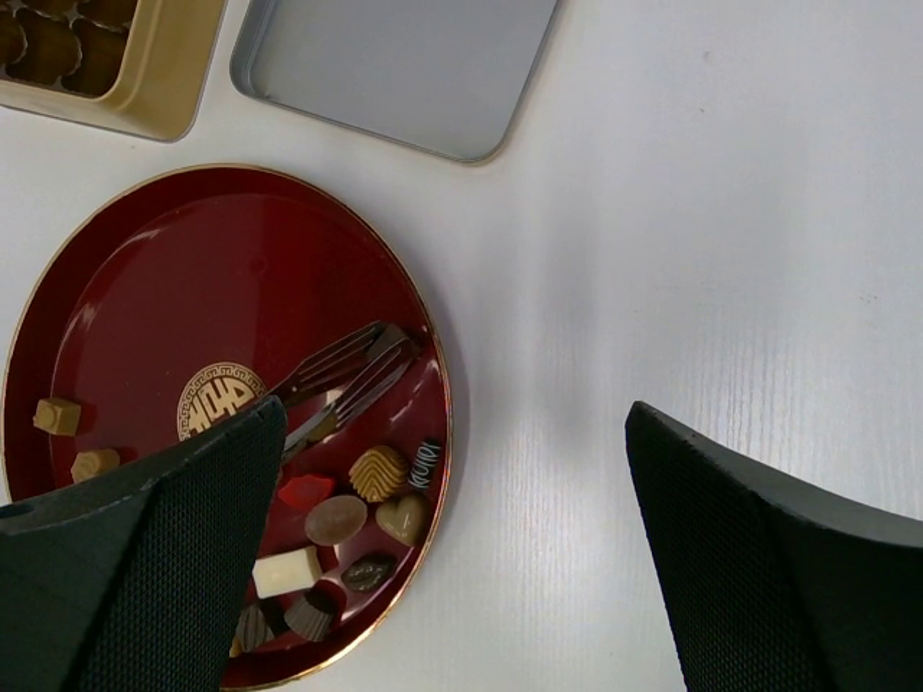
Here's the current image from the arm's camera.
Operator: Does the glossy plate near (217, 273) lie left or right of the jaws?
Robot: left
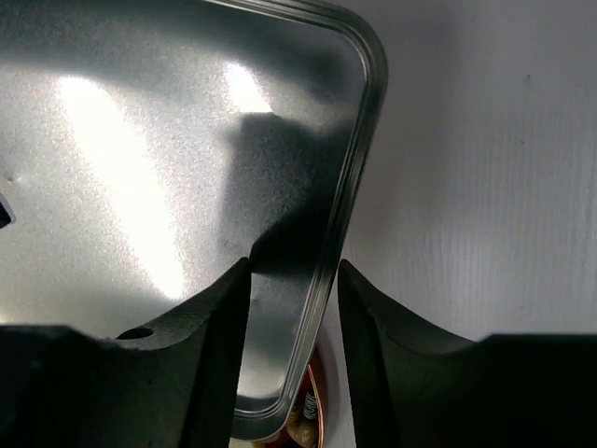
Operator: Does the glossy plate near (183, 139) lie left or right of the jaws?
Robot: left
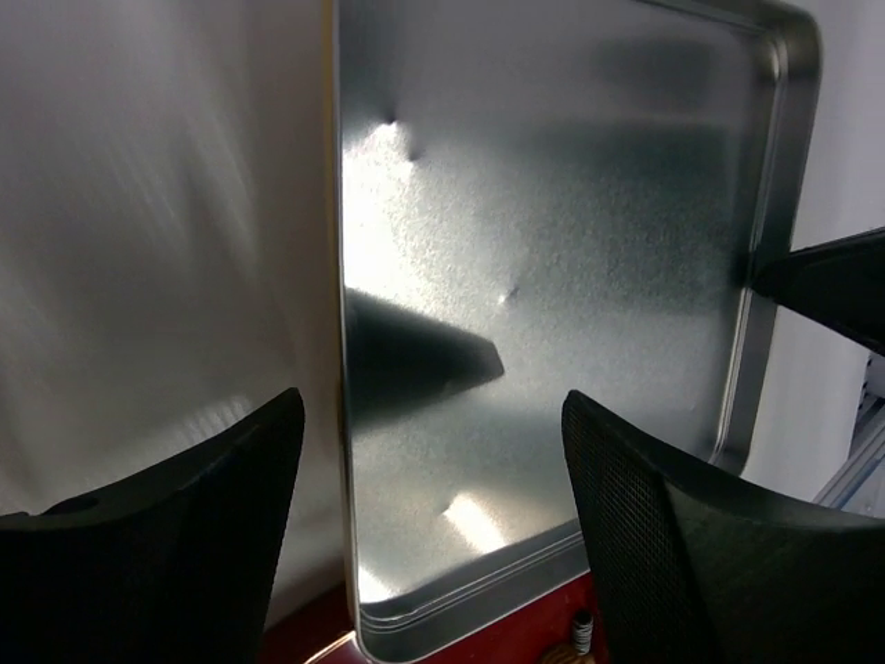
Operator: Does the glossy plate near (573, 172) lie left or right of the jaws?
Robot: right
